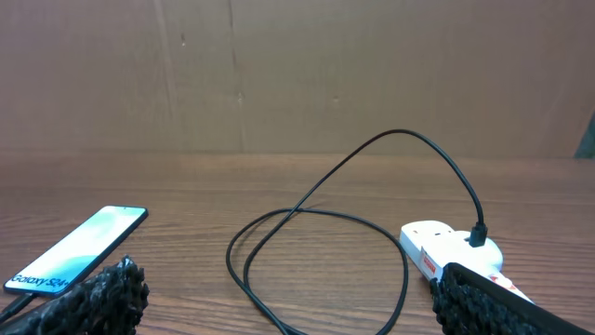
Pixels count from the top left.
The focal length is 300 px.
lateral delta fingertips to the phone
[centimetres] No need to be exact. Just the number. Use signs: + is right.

-27

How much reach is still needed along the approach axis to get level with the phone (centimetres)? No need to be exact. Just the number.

20

